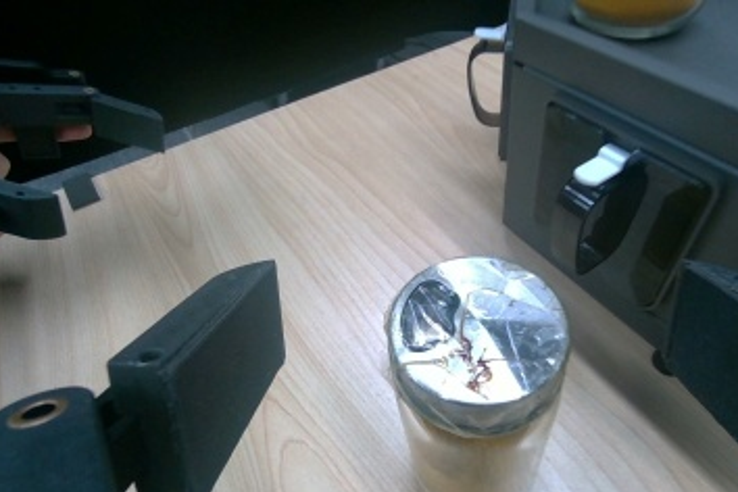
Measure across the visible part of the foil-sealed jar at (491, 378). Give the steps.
True size ≈ 4.7 cm
Edges: (395, 378), (561, 378)
Size in the image = 561 - 395 = 166 px
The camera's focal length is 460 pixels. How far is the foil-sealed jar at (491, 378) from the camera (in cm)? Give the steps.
Depth = focal length · true size / size in the image = 460 · 4.7 / 166 = 13.0 cm
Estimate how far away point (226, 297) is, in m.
0.076
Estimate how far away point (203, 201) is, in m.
0.377
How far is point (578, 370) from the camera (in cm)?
24.2
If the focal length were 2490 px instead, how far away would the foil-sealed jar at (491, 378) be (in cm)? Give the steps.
Depth = focal length · true size / size in the image = 2490 · 4.7 / 166 = 70.5 cm
